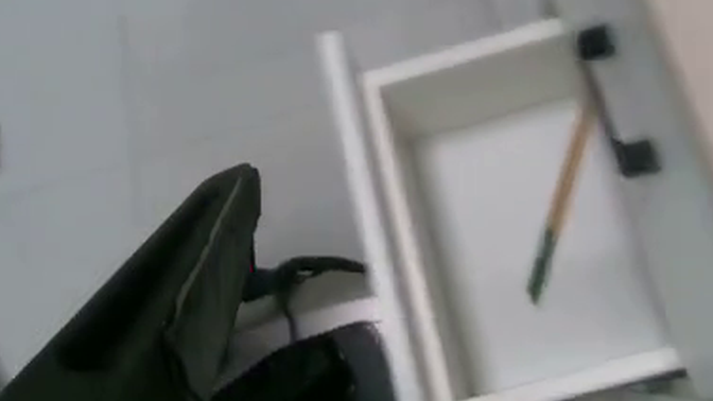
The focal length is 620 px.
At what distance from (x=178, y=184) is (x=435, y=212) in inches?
28.36

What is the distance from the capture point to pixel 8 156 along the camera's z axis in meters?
1.424

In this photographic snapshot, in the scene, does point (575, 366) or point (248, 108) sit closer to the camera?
point (575, 366)

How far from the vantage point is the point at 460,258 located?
66.3 centimetres

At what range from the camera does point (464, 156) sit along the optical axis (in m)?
0.687

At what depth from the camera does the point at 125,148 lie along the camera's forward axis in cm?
132.8

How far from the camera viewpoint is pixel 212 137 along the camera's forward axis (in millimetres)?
1264

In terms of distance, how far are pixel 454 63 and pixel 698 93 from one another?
34.6cm

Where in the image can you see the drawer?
(369,224)

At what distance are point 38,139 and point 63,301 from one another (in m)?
0.358

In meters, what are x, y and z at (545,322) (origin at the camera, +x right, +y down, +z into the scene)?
(0.193, 0.125, 0.616)

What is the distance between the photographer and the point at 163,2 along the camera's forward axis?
138.5 centimetres

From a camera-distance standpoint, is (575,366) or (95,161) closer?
(575,366)

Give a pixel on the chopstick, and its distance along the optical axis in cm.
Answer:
[558,209], 64.3 cm

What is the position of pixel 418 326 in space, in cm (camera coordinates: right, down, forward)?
(5.5, 10.7, 53.1)

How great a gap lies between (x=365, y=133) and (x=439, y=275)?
0.188 metres

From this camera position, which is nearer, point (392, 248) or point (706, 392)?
point (706, 392)

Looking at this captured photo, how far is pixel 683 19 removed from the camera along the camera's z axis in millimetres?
247

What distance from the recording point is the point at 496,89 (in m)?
0.612
